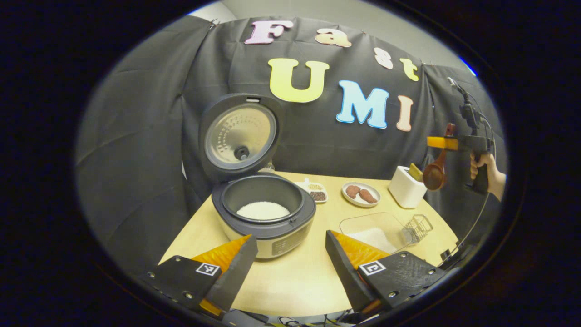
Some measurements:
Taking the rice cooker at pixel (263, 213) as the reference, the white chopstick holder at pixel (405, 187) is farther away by 15 cm.
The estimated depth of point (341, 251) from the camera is 10 cm.
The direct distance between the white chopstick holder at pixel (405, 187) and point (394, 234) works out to 30 cm.
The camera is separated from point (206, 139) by 30 cm.
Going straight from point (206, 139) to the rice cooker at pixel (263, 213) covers 29 cm.
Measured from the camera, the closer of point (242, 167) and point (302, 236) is point (302, 236).
